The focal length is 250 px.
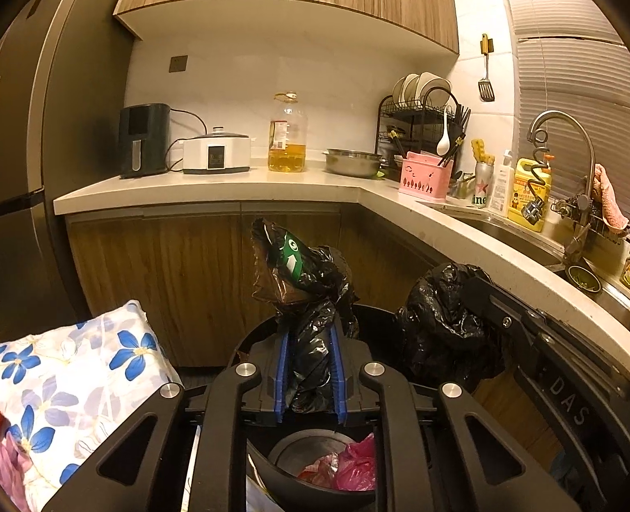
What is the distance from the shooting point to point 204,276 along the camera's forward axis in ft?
2.317

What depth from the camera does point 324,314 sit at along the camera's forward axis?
0.345 ft

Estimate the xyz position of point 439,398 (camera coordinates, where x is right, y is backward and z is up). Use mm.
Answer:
(38, -61, -42)

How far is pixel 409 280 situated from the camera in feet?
1.746

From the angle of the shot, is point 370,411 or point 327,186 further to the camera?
point 327,186

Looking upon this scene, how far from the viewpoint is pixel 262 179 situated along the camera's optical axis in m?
0.694

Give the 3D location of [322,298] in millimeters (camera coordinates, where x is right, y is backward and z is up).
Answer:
(3, -110, -19)

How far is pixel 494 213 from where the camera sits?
2.336ft

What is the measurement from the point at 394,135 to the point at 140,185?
2.531ft

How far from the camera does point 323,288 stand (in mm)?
110

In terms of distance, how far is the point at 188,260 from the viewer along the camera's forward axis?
2.208 ft

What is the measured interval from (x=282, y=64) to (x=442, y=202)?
95.8cm

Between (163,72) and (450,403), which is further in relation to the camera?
(163,72)

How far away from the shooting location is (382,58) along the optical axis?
1023 mm

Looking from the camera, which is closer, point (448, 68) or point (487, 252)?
point (487, 252)

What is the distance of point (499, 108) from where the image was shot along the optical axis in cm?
66.5

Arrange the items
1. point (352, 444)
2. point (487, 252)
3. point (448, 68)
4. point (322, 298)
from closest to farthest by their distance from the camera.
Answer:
point (322, 298) → point (352, 444) → point (487, 252) → point (448, 68)

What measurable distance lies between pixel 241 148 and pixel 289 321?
2.891ft

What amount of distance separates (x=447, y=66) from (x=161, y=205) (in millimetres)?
1373

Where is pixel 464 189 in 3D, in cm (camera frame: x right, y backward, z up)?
(60.8, -88.1, 27.3)

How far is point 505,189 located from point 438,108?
439mm

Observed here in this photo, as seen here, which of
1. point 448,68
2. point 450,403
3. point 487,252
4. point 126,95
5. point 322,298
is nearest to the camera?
point 450,403

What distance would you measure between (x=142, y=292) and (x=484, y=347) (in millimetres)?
851
